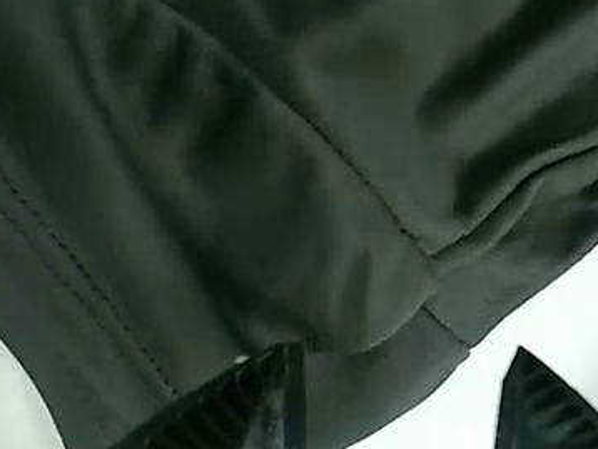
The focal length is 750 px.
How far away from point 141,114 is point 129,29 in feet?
0.058

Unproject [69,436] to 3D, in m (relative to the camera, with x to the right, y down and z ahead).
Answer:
(-0.054, 0.050, 0.180)

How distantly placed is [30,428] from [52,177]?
60 millimetres

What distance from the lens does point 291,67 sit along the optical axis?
0.166 meters

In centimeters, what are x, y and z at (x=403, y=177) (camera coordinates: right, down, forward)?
(2.4, -1.1, 17.3)

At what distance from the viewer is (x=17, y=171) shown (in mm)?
169

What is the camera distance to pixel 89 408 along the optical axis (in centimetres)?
17.9

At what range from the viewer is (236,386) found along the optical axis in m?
0.120

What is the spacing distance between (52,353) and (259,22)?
0.088 metres

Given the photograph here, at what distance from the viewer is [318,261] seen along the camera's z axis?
6.77 inches

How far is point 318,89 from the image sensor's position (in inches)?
6.59

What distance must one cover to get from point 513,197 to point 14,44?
0.373ft

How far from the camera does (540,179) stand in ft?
0.566

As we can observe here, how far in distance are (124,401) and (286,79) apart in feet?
0.275

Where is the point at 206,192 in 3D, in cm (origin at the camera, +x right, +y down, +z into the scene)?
(-2.1, -0.7, 17.1)

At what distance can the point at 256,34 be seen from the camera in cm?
16.5

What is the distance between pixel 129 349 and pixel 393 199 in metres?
0.071

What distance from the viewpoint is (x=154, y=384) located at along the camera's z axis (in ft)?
0.586
